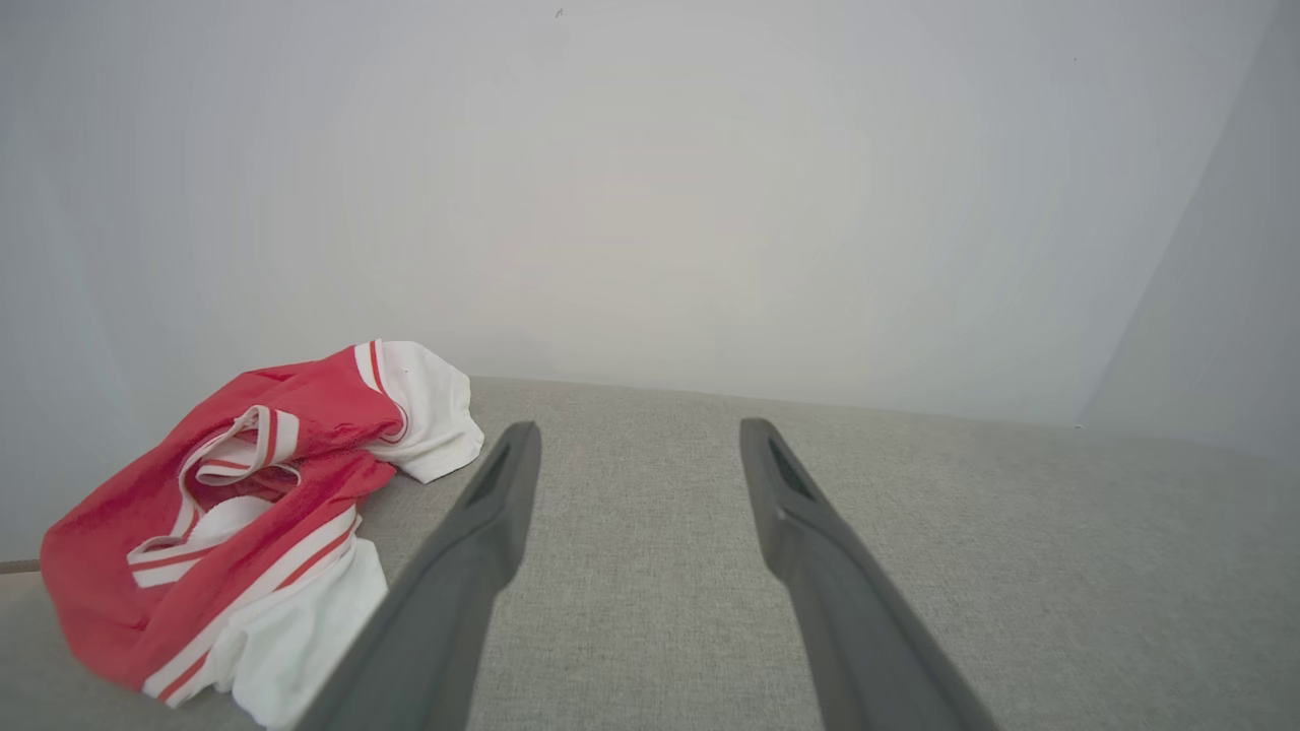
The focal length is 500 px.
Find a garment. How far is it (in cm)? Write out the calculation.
Pixel: (274, 486)
Opposite edges: (132, 688), (367, 342)
Apparent size = sqrt((367 - 132)^2 + (688 - 342)^2) = 418 px
Physical size ≈ 21.9 cm
Distance = focal length * physical size / apparent size = 500 * 21.9 / 418 = 26.2 cm
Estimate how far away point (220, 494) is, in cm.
23.5
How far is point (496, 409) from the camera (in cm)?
41.1
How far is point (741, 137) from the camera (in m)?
0.518
